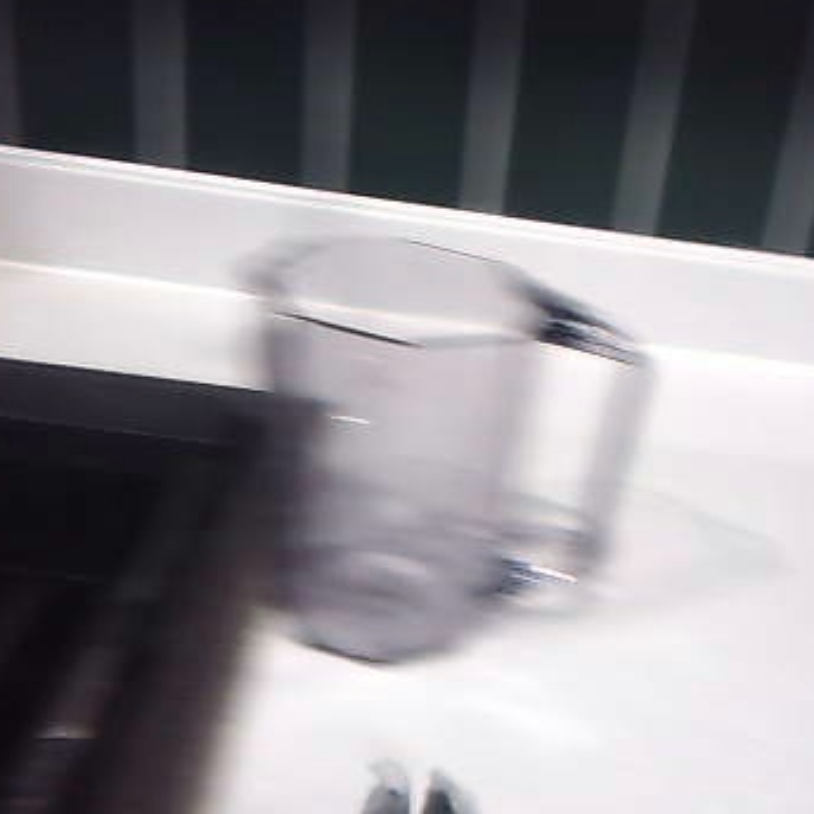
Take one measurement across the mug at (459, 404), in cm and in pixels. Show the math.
True size ≈ 11.6 cm
Opposite edges: (450, 248), (474, 636)
Size in the image = √((474 - 450)² + (636 - 248)²) = 389 px
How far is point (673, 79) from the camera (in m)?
0.506
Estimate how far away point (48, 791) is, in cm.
24.4
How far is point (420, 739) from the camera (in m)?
0.280
